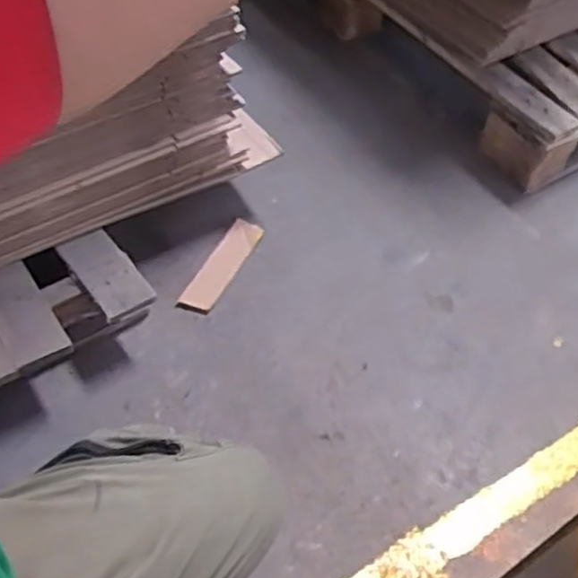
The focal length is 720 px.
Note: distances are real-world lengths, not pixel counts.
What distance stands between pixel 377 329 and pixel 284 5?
2.750 ft

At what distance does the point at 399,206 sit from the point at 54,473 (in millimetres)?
839

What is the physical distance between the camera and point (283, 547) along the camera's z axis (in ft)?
3.009

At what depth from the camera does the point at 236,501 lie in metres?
0.713

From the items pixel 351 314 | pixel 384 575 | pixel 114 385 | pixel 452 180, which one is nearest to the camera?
pixel 384 575

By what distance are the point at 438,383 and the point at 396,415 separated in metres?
0.091

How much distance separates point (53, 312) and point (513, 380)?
694 mm

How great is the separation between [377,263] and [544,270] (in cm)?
29.1

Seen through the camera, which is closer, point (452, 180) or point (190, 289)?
point (190, 289)

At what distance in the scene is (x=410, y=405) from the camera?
1075mm

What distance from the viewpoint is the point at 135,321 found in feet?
3.580

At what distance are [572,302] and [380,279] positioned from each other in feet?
1.082

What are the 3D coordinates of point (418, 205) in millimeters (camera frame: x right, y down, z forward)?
(239, -153, 1328)

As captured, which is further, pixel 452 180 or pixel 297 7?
pixel 297 7

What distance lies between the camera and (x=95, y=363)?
1.048 metres

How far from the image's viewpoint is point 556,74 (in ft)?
4.621

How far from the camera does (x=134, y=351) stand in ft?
3.509

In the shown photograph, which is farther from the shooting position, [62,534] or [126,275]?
[126,275]

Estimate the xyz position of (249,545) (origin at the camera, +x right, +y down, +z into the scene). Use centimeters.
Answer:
(-3.9, 25.8, 71.8)

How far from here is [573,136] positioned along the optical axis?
4.323ft

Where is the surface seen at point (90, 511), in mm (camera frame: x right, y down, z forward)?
(-178, 199, 638)

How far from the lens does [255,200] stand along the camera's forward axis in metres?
1.275

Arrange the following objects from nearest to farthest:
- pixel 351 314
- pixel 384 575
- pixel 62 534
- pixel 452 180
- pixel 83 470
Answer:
pixel 62 534 < pixel 83 470 < pixel 384 575 < pixel 351 314 < pixel 452 180
